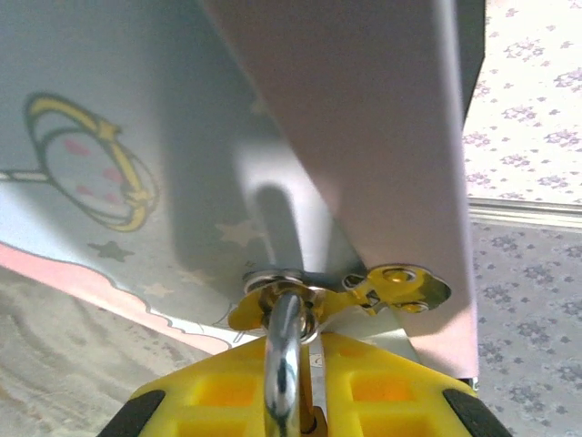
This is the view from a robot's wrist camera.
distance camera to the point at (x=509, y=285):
0.70 metres
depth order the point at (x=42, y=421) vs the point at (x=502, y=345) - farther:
the point at (x=502, y=345)
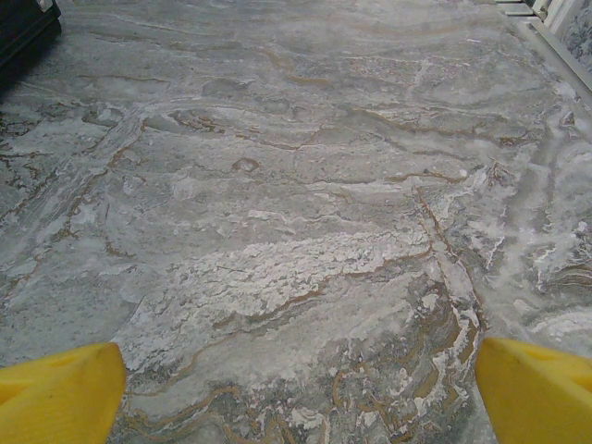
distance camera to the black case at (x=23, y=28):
0.24 metres
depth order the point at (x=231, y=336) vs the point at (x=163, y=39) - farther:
the point at (x=163, y=39)
